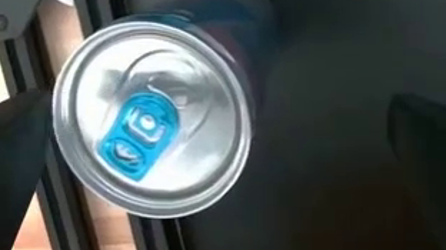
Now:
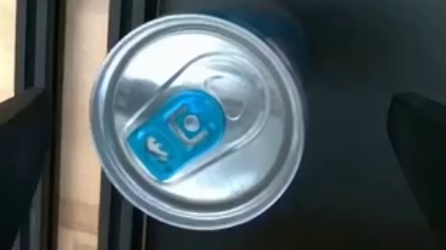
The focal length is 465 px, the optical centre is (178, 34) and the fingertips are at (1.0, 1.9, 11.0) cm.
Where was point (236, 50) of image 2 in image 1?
[171, 46]
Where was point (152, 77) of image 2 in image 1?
[104, 88]
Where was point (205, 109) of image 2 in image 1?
[155, 106]
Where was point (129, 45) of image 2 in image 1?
[75, 64]
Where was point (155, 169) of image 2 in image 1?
[129, 171]
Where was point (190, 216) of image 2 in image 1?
[173, 205]
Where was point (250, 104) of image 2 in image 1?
[195, 91]
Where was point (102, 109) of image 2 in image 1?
[68, 128]
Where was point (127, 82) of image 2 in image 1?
[84, 97]
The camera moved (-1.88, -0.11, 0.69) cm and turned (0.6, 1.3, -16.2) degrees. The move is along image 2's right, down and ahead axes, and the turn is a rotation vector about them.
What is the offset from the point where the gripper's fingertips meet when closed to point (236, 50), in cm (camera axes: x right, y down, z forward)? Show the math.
In image 1: (171, 46)
Lens distortion: small
Corrected for the turn = (171, 46) rotated by (-0.6, -1.3, 16.2) degrees = (157, 47)
Disparity in x = 157 - 236 = -79 px
Pixels from centre = 157 - 178 = -21 px
Depth = (focal length · move right - pixels from centre · move ahead) / disparity = (465 · (-1.88) - (-21) · 0.69) / (-79) = (-874.2 - (-14.49)) / (-79) = -859.71 / (-79) = 10.9 cm
Right of the camera = (x - centre x) · depth / focal length = (236 - 178) · 10.9 / 465 = 1.4 cm
Down from the camera = (y - centre y) · depth / focal length = (50 - 34) · 10.9 / 465 = 0.4 cm
Offset = (right, down, depth) - fingertips = (1.4, 0.4, 10.9) - (1.0, 1.9, 11.0) = (0.4, -1.5, -0.1) cm
Between the fingers? maybe
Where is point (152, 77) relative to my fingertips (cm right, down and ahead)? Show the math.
In image 1: (104, 88)
Lens distortion: small
Corrected for the turn = (104, 88) rotated by (-0.6, -1.3, 16.2) degrees = (80, 69)
Disparity in x = 80 - 152 = -72 px
Pixels from centre = 80 - 178 = -98 px
Depth = (focal length · move right - pixels from centre · move ahead) / disparity = (465 · (-1.88) - (-98) · 0.69) / (-72) = (-874.2 - (-67.62)) / (-72) = -806.58 / (-72) = 11.2 cm
Right of the camera = (x - centre x) · depth / focal length = (152 - 178) · 11.2 / 465 = -0.6 cm
Down from the camera = (y - centre y) · depth / focal length = (77 - 34) · 11.2 / 465 = 1.0 cm
Offset = (right, down, depth) - fingertips = (-0.6, 1.0, 11.2) - (1.0, 1.9, 11.0) = (-1.6, -0.9, 0.2) cm
Between the fingers? maybe
